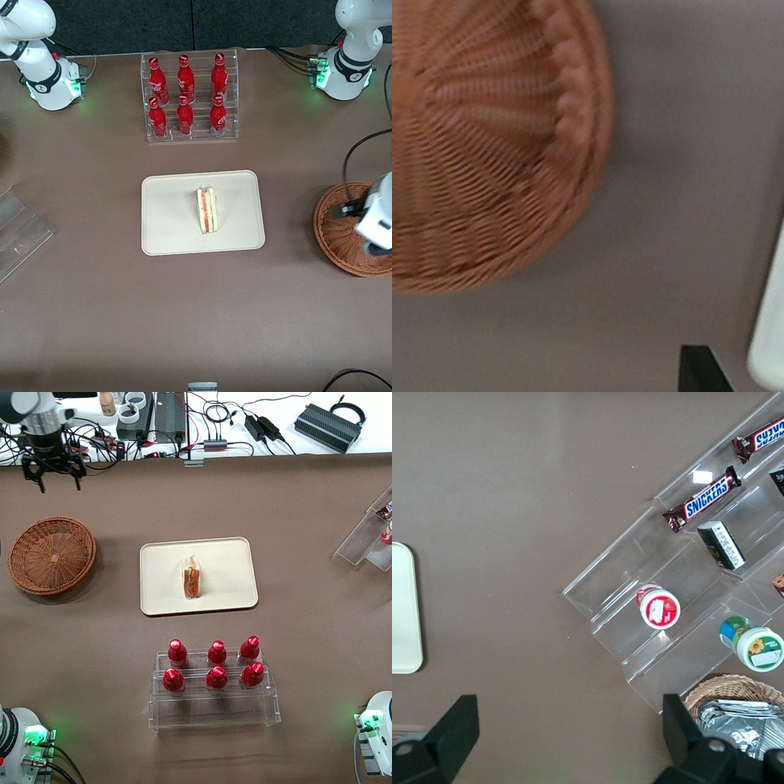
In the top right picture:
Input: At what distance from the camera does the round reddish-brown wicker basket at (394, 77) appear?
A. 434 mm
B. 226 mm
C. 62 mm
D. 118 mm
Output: A
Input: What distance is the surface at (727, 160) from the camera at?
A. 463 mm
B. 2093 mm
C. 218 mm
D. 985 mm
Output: A
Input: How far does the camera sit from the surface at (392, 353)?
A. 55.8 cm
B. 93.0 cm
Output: A
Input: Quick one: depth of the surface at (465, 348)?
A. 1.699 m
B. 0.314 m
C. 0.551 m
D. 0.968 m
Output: C
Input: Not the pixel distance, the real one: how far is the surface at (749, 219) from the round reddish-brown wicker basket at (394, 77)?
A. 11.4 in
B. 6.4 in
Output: A
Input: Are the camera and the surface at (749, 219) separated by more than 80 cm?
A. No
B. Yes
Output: A
